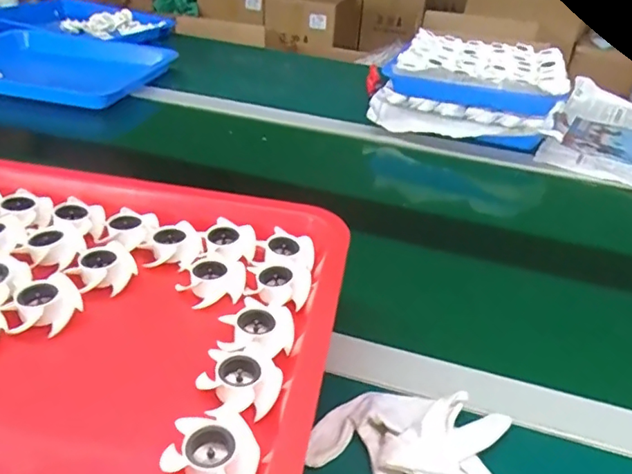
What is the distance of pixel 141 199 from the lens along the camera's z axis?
1.390 ft

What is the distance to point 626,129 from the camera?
892 millimetres

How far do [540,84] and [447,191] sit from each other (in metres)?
0.209

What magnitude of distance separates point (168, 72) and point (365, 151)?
383 millimetres

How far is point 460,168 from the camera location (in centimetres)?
82.4

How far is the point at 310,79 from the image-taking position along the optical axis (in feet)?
3.577

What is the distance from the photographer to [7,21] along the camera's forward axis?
0.926 meters

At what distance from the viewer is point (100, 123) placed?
0.778 m

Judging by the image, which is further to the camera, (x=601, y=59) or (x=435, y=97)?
(x=601, y=59)

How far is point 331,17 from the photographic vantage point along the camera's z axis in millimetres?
2661

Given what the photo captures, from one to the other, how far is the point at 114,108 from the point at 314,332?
61.5 centimetres

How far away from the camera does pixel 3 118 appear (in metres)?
0.734

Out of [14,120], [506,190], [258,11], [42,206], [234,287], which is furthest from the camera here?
[258,11]

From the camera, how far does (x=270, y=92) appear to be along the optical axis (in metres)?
1.077

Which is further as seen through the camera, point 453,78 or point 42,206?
point 453,78

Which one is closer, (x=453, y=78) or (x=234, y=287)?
(x=234, y=287)

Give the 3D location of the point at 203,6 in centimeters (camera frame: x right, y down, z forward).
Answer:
(-52.1, -106.9, 252.8)

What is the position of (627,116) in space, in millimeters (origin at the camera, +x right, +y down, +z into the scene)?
(542, -210, 949)

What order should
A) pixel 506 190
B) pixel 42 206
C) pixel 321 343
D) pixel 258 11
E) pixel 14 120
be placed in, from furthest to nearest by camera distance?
1. pixel 258 11
2. pixel 506 190
3. pixel 14 120
4. pixel 42 206
5. pixel 321 343

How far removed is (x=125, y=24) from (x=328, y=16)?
1.660 m

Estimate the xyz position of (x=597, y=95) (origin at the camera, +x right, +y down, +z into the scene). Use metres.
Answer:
(0.521, -0.262, 1.010)

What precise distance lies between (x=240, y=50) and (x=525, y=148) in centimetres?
58.6

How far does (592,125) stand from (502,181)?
234 mm
